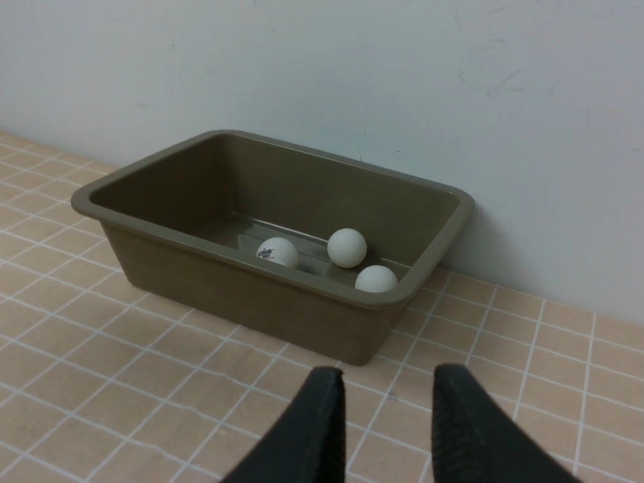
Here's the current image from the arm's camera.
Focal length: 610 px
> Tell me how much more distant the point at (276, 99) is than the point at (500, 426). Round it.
57 cm.
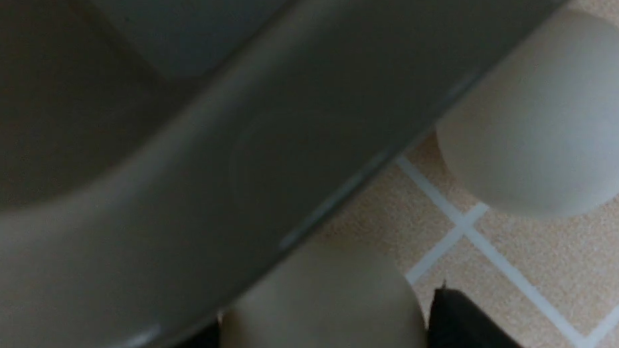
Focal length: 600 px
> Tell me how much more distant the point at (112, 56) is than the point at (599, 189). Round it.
2 cm.
